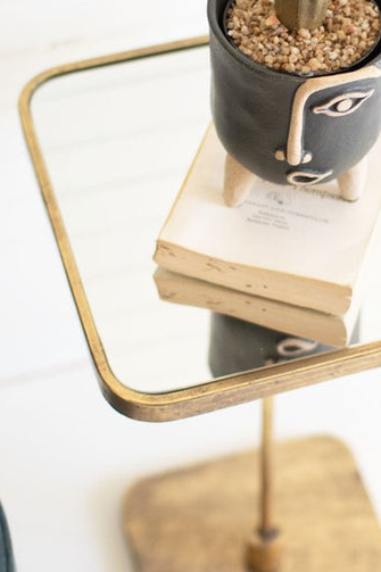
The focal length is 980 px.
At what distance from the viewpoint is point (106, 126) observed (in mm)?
1045

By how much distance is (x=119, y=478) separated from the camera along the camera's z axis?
4.92 feet

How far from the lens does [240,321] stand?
890 millimetres

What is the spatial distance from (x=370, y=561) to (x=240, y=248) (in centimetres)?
74

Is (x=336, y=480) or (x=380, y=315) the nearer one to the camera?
(x=380, y=315)

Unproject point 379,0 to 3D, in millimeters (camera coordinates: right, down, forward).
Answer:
(151, -229, 761)

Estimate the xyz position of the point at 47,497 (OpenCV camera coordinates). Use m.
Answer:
(-0.21, 0.31, 1.49)

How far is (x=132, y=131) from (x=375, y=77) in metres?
0.39

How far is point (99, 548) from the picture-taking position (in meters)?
1.45

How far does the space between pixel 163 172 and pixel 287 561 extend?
0.66m

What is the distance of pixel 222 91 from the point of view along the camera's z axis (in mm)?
754

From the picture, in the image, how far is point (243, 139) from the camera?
771mm

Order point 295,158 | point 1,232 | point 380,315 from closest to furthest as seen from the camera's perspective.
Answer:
point 295,158 < point 380,315 < point 1,232

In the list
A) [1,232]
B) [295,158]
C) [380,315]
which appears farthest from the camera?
[1,232]

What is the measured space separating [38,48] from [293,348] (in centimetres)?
50

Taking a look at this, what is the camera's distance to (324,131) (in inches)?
29.0

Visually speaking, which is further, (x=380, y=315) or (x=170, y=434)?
(x=170, y=434)

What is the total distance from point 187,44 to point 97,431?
0.71 meters

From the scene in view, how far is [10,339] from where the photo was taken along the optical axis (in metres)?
1.51

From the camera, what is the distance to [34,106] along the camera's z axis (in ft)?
3.40

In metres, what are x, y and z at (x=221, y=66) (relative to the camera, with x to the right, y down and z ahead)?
(0.02, -0.17, 0.73)

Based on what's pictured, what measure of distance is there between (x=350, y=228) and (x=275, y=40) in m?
0.19
